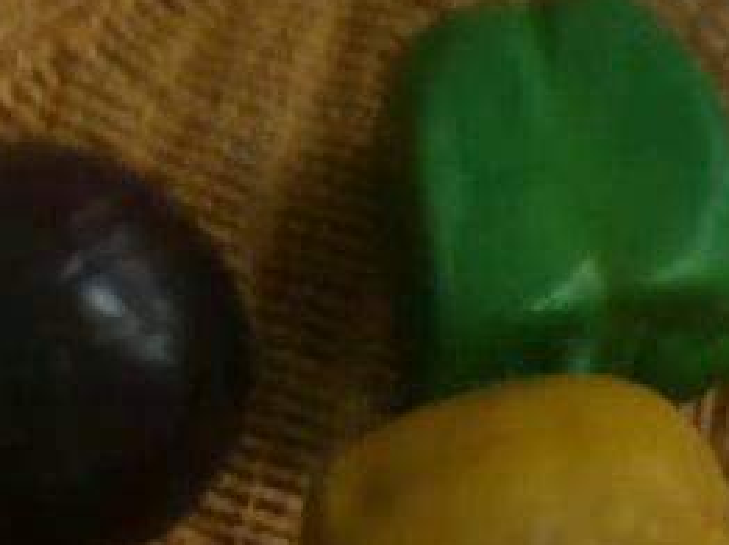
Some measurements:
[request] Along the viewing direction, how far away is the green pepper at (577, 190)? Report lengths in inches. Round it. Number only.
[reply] 12
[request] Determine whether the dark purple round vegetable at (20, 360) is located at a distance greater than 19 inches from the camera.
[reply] no
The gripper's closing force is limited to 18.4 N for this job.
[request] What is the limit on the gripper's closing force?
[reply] 18.4 N
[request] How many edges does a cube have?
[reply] A cube has twelve edges.
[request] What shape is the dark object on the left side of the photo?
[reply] It looks rounded, with a smooth curved edge.
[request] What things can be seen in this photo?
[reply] A green pepper, a dark round object, a yellow rounded object and a woven surface.
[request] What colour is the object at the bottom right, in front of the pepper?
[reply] It is a brownish yellow.
